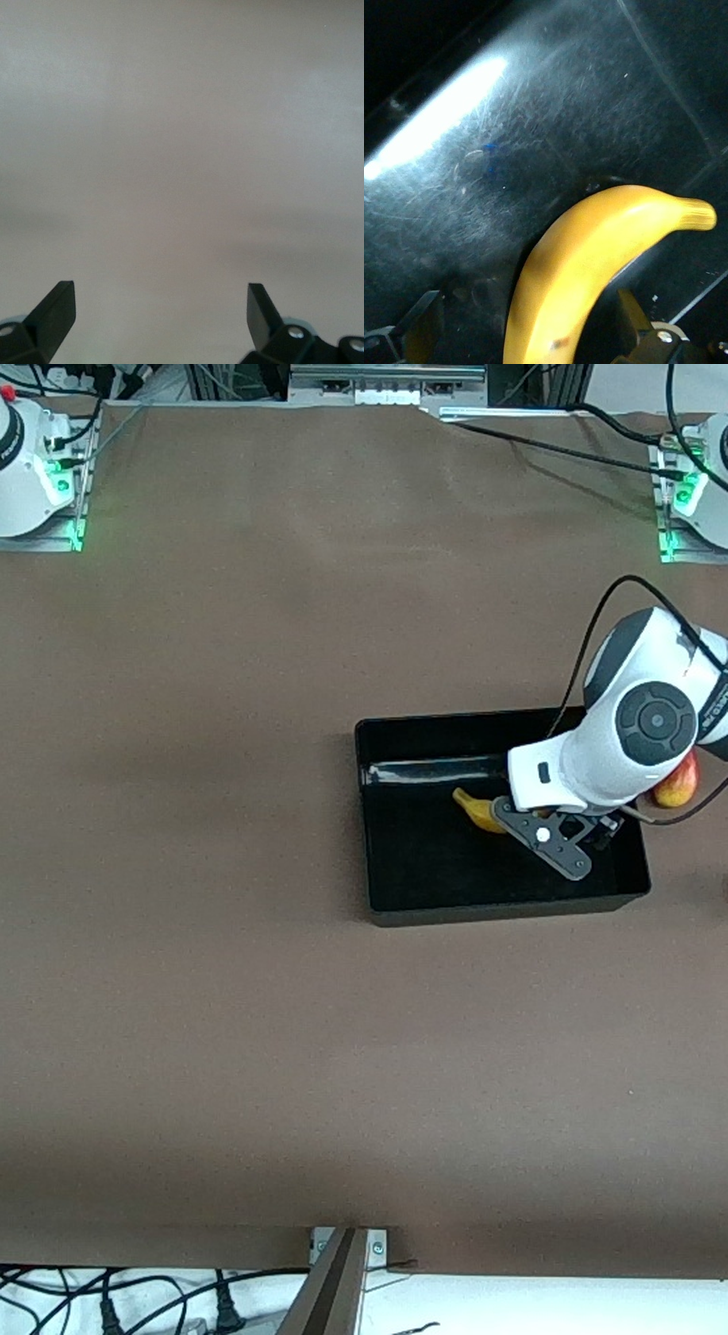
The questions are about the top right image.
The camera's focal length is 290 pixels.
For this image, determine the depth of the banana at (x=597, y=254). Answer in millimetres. Approximately 138 mm.
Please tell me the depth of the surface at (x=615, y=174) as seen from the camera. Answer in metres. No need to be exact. Estimated at 0.17 m.
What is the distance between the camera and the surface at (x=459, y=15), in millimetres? Somewhere near 139 mm.
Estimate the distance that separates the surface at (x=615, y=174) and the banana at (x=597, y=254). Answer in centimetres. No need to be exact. approx 5 cm
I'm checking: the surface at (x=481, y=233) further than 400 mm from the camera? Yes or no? No.
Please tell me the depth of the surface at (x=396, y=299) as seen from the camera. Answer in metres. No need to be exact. The surface at (x=396, y=299) sits about 0.16 m away.
